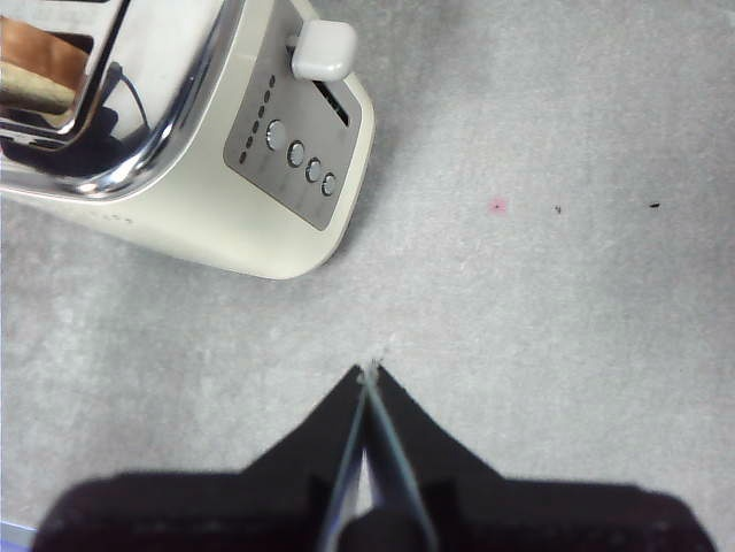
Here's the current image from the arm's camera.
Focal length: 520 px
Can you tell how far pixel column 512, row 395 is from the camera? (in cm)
31.1 cm from the camera.
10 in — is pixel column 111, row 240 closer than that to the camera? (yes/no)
no
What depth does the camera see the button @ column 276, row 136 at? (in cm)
Close to 25.1 cm.
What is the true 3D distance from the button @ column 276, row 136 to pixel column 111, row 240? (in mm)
Close to 257 mm.
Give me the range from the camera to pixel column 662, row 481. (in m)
About 0.279 m.
